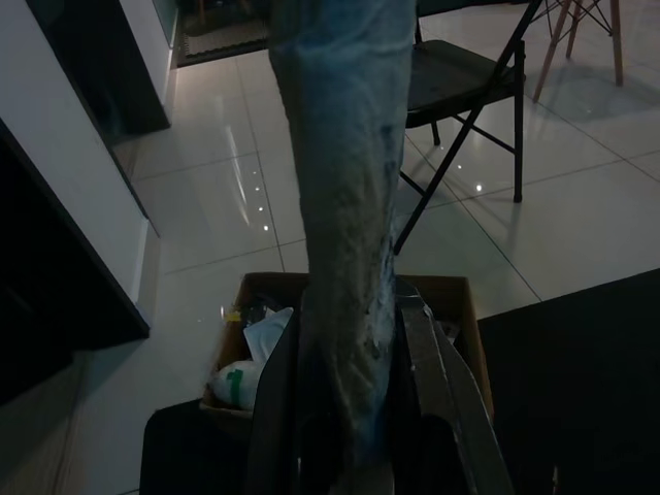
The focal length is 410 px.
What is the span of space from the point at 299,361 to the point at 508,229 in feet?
3.538

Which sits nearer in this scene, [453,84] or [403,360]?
[403,360]

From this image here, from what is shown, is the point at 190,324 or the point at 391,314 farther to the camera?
the point at 190,324

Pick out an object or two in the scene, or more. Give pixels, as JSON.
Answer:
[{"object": "pale upright stick", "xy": [345, 206]}]

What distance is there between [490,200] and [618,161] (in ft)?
1.441

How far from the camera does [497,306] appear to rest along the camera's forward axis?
873 mm

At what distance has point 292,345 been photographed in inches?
2.94

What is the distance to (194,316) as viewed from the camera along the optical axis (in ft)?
3.074

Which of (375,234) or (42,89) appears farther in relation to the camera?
(42,89)

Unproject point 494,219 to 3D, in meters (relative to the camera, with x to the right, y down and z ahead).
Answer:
(0.443, -0.077, 1.070)

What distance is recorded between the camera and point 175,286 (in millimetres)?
1009

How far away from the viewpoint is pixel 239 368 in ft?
1.983

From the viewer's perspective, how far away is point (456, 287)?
72.1cm

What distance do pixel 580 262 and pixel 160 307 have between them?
99.6cm

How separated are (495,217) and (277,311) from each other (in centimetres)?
68.2

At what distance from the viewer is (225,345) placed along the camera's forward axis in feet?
2.200

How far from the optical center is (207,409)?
58.9 centimetres

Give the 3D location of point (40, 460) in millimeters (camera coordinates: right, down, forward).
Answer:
(-533, 396, 749)
